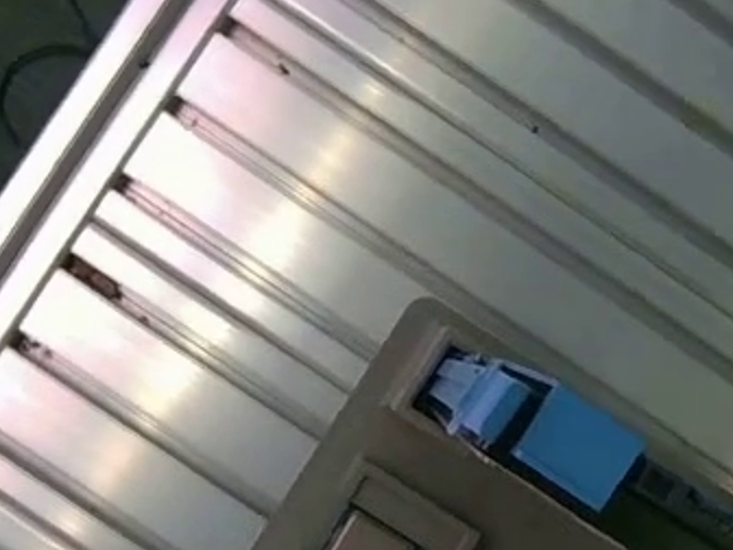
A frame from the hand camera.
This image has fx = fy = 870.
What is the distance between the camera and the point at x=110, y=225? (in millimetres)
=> 369 mm
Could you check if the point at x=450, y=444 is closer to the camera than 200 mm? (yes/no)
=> No
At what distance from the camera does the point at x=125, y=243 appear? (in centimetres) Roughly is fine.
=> 37 cm
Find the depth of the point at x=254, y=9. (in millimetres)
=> 377 mm
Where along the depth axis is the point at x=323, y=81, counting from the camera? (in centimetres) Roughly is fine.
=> 38 cm
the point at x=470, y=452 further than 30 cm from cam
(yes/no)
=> Yes
